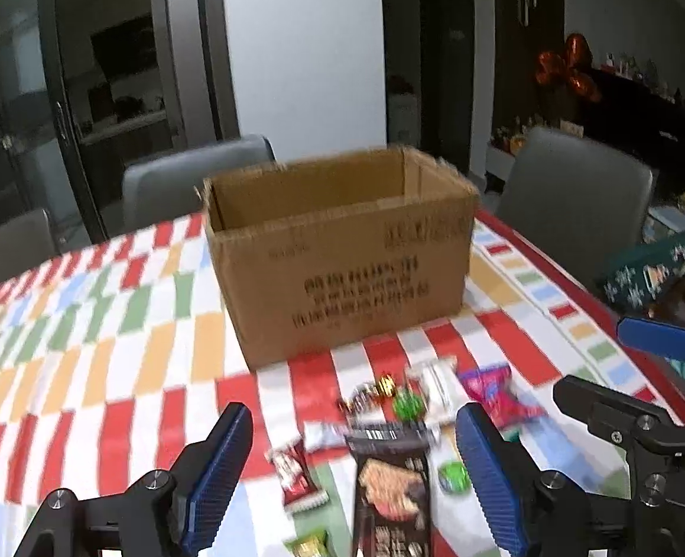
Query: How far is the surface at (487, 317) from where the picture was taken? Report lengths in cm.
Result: 38.2 centimeters
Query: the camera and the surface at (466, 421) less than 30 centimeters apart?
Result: yes
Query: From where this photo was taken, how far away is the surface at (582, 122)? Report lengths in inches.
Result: 83.9 inches
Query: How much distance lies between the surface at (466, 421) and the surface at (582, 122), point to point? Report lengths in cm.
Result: 296.6 centimeters
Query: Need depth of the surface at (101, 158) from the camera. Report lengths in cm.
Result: 277.9 centimeters
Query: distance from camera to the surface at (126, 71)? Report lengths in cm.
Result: 261.8 centimeters
